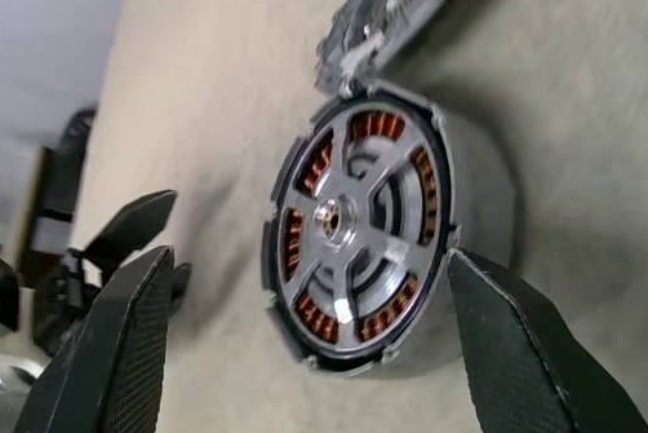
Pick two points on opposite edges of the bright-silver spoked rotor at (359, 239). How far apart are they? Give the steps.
True size ~ 7.4 cm
Edges: (354, 355), (366, 101)
Size in pixels = sqrt((366 - 354)**2 + (355 - 101)**2) = 254 px
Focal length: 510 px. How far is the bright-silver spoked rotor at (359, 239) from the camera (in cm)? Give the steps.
Depth = focal length * true size / size in pixels = 510 * 7.4 / 254 = 14.9 cm
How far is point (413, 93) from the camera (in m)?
0.137
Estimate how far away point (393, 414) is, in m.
0.145
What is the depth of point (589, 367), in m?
0.069
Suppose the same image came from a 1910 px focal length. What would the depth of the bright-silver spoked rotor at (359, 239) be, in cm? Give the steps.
Depth = focal length * true size / size in pixels = 1910 * 7.4 / 254 = 55.6 cm
